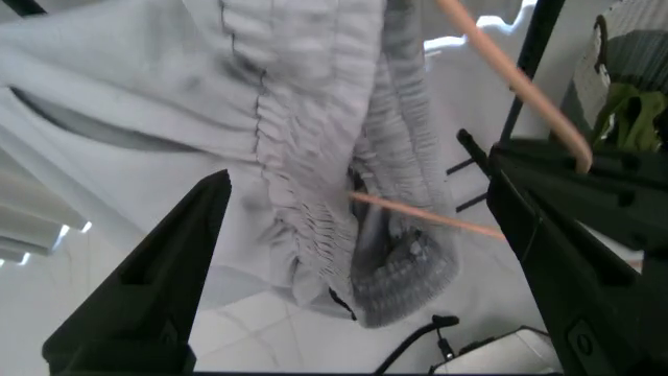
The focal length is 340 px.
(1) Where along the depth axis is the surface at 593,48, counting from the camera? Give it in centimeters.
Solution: 81.9 cm
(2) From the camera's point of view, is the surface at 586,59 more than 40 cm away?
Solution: Yes
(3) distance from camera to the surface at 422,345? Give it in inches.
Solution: 40.9 in
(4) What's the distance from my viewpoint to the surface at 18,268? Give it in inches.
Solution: 61.6 in
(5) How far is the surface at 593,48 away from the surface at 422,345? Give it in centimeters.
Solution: 92.8 cm
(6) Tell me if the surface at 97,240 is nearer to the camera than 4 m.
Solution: Yes
